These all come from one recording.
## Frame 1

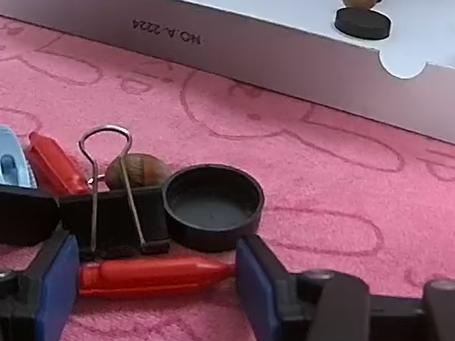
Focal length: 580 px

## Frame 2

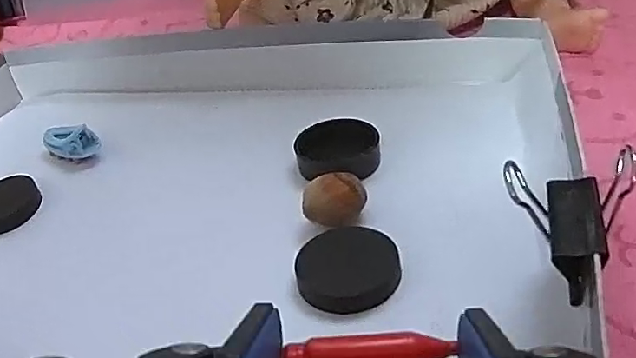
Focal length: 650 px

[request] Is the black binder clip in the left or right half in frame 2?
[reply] right
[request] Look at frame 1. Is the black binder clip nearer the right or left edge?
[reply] left
